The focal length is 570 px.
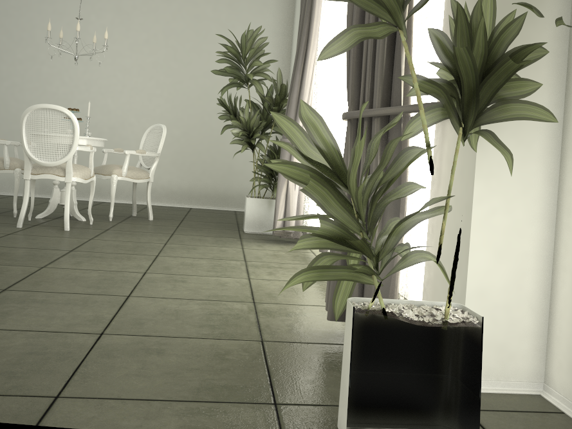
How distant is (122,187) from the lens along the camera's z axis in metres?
8.03

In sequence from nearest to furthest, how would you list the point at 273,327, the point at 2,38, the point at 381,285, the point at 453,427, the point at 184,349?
the point at 381,285 → the point at 453,427 → the point at 184,349 → the point at 273,327 → the point at 2,38

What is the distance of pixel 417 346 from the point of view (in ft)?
5.30

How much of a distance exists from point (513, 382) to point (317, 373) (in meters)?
0.66

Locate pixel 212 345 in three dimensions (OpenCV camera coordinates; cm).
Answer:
(-28, 49, 220)

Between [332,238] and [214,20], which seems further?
[214,20]

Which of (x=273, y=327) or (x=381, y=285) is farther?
(x=273, y=327)

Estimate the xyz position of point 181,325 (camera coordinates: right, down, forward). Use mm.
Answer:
(-439, 460, 2432)

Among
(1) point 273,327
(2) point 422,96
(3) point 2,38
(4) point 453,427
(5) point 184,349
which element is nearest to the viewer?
(4) point 453,427

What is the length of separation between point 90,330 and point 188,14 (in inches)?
258

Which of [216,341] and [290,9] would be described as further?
[290,9]

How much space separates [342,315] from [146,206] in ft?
19.2

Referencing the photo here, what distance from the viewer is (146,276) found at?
3.32 m

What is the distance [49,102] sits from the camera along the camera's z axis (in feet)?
25.6

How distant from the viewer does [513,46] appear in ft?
6.15

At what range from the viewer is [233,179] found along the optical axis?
8.18 metres

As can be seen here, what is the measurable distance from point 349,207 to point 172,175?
6777 millimetres

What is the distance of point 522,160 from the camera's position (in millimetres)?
1915

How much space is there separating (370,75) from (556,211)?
885 millimetres

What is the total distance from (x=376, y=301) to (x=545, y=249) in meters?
0.74

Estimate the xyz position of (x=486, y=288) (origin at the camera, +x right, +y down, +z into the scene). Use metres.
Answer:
(0.68, 0.25, 1.94)

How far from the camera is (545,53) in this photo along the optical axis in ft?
5.22

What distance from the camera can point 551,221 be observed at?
1.95 m
